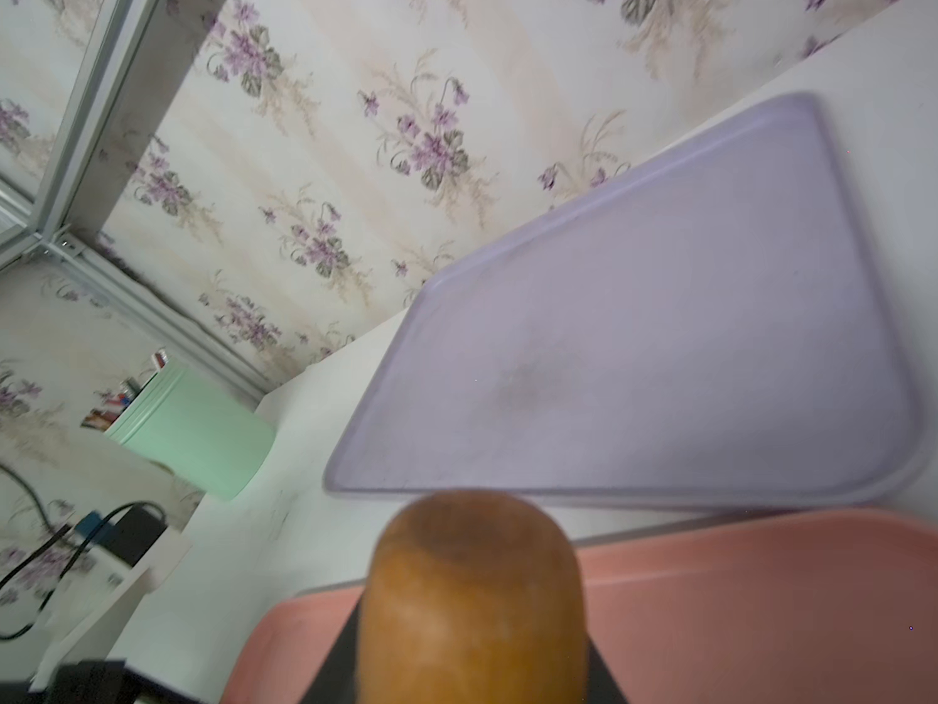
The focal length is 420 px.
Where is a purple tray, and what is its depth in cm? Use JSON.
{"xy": [658, 353], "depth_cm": 23.2}
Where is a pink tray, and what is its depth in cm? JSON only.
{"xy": [822, 615], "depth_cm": 12.9}
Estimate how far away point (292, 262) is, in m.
0.595
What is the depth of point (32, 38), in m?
0.466
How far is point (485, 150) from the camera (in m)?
0.441
